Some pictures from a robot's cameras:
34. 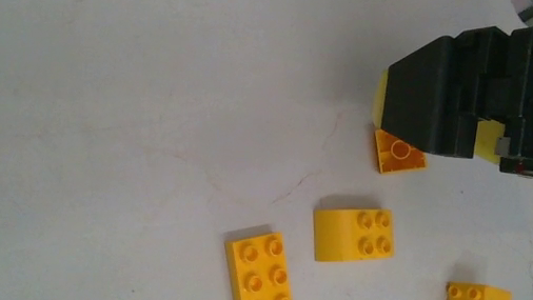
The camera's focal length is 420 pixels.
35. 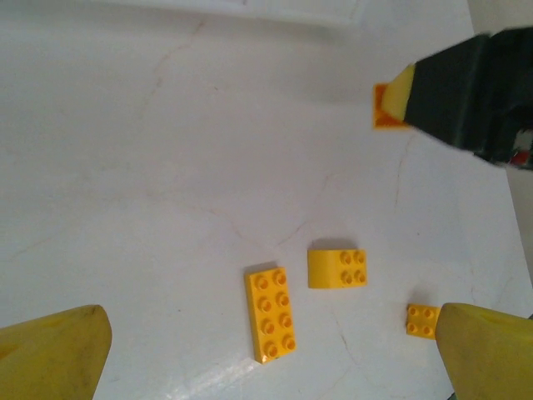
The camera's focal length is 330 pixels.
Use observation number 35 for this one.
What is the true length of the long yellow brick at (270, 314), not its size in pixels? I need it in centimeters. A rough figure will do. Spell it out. Six centimetres.
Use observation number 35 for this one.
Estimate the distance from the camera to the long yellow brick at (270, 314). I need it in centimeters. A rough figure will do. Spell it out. Twenty-four centimetres.
